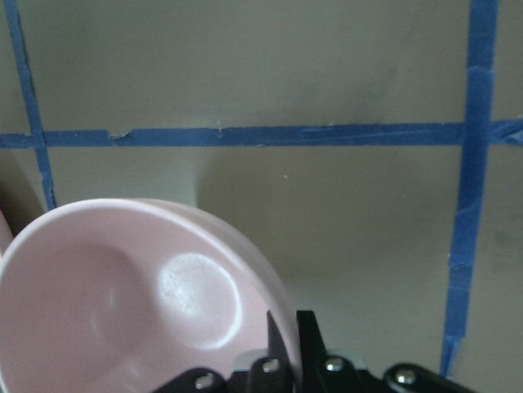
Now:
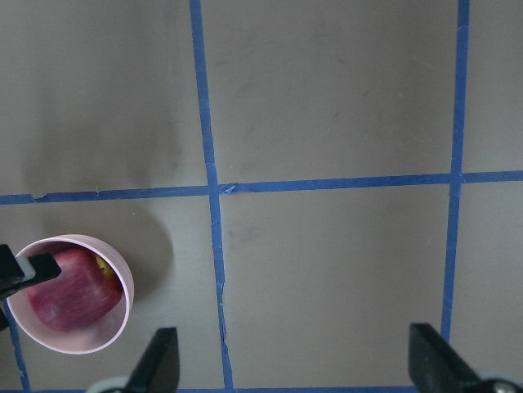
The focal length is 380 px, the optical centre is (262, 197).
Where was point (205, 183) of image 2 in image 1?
[460, 120]
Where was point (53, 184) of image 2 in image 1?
[143, 112]
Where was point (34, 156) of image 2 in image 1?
[114, 58]
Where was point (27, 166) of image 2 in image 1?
[102, 77]
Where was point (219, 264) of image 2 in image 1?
[457, 299]
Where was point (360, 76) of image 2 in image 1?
out of view
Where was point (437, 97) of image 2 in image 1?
out of view
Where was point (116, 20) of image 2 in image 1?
out of view
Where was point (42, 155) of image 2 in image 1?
[127, 54]
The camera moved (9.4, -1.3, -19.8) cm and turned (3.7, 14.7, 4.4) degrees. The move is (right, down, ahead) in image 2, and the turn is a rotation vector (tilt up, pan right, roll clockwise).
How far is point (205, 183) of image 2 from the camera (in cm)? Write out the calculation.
In image 1: (460, 120)
Lens distortion: small
With the camera's turn undone = (460, 120) rotated by (-3.7, -14.7, -4.4) degrees = (342, 141)
Shift in x = 342 - 205 = 137 px
Pixels from centre = 342 - 262 = 80 px
Depth = (focal length * move right - pixels from centre * move ahead) / shift = (380 * 9.4 - 80 * (-19.8)) / 137 = (3572 - (-1584)) / 137 = 5156 / 137 = 37.6 cm
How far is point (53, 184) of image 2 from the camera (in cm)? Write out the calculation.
In image 1: (143, 112)
Lens distortion: small
With the camera's turn undone = (143, 112) rotated by (-3.7, -14.7, -4.4) degrees = (20, 143)
Shift in y = 143 - 184 = -41 px
Pixels from centre = 143 - 197 = -54 px
Depth = (focal length * move down - pixels from centre * move ahead) / shift = (380 * (-1.3) - (-54) * (-19.8)) / (-41) = (-494 - 1069.2) / (-41) = -1563.2 / (-41) = 38.1 cm
